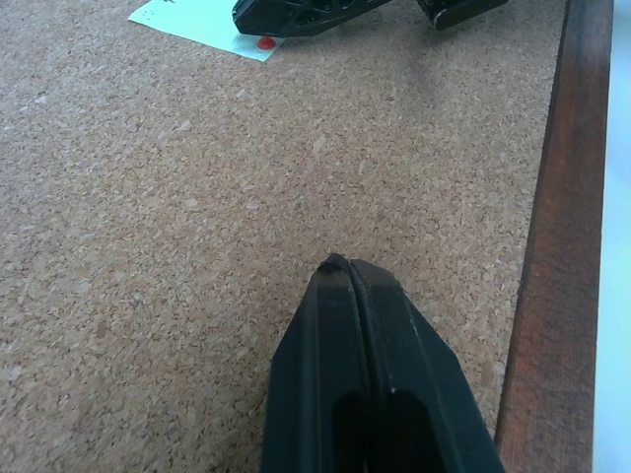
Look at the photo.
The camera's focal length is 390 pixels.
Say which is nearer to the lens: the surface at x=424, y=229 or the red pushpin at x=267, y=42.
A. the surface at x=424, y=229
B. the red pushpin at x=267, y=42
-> A
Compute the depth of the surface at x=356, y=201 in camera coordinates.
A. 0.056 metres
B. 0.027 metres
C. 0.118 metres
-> C
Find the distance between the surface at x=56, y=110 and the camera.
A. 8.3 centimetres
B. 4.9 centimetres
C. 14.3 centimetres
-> C
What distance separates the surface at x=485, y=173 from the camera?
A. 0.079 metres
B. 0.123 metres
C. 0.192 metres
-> B
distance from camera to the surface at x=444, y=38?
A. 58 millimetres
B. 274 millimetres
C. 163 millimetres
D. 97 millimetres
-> C
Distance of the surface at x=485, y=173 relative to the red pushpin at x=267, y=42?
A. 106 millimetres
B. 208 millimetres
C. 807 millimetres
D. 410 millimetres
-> A
